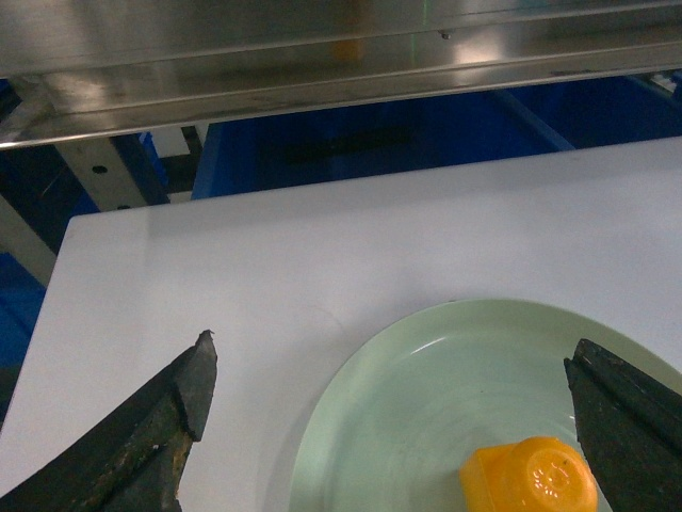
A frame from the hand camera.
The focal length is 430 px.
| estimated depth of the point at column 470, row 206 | 10.9 in |
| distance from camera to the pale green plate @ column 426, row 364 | 8.0 in |
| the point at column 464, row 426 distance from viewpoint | 7.4 in |
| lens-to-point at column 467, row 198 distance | 11.1 in |
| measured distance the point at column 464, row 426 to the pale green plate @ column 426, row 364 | 1.2 in |
